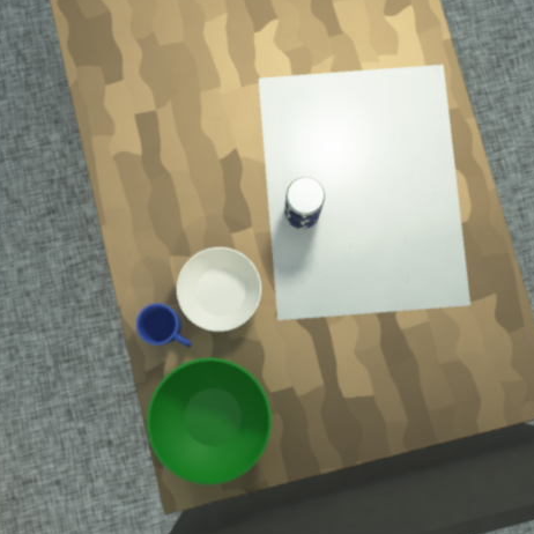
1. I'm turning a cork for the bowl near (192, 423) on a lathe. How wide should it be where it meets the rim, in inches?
7.8
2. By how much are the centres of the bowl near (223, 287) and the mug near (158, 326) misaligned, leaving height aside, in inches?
4.8
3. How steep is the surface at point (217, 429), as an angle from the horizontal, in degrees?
0
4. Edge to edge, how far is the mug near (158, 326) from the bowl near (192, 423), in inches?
1.3
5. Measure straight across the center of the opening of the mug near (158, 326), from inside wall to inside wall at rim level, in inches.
2.5
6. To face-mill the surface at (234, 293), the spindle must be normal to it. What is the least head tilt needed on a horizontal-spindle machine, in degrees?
90
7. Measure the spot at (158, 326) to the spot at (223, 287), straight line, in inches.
5.4
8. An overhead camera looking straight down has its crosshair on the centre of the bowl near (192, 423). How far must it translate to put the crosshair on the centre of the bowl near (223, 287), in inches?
8.8
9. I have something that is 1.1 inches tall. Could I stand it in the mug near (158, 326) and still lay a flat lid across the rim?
yes
